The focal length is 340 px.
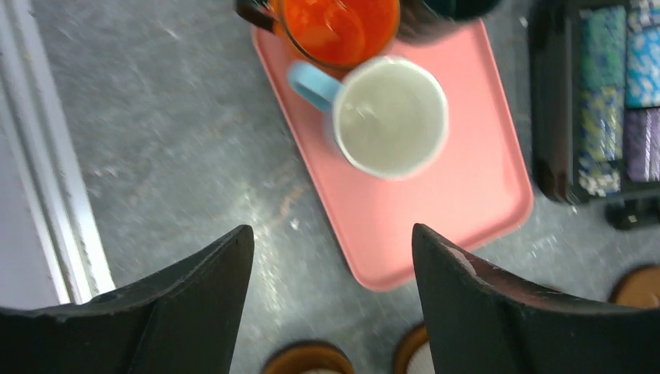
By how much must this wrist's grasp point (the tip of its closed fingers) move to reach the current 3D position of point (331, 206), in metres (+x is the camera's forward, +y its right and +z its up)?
(0.198, -0.001, -0.001)

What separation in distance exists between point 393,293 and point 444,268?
0.954ft

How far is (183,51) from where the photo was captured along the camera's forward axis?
30.6 centimetres

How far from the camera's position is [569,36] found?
0.312m

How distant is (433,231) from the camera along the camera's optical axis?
13.0cm

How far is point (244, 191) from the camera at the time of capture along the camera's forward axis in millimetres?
334

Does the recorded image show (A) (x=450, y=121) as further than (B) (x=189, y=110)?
Yes

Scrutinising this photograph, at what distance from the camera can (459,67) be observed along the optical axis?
34.9 cm

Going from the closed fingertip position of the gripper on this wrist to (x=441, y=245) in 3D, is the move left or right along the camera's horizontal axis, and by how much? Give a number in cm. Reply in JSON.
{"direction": "right", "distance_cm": 3.7}

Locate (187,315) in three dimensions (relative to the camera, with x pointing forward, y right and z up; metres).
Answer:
(0.083, -0.036, -0.031)

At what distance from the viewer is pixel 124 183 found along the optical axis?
31.4 cm

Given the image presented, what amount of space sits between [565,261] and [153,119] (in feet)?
1.597

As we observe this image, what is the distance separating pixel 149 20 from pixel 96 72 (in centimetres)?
6.6

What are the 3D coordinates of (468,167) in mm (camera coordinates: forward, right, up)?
(367, 145, 23)

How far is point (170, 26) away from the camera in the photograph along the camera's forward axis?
30.1 centimetres

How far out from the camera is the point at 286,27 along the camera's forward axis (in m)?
0.237

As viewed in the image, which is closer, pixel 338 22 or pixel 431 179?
pixel 338 22

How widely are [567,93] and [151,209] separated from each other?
0.416 m

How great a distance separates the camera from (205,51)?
1.015ft

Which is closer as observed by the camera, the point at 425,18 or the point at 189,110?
the point at 425,18

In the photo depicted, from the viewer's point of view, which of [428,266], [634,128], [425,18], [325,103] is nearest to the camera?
[428,266]

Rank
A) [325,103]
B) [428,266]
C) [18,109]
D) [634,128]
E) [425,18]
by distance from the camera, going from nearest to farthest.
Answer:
1. [428,266]
2. [325,103]
3. [425,18]
4. [18,109]
5. [634,128]

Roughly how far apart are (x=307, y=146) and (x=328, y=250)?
11.2 centimetres

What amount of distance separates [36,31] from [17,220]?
0.547 feet

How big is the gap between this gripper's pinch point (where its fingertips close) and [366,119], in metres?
0.127

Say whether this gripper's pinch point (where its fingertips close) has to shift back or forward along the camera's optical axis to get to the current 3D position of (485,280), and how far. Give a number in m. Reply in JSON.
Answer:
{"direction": "back", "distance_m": 0.066}

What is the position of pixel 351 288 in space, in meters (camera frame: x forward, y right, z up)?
(0.368, 0.018, -0.110)
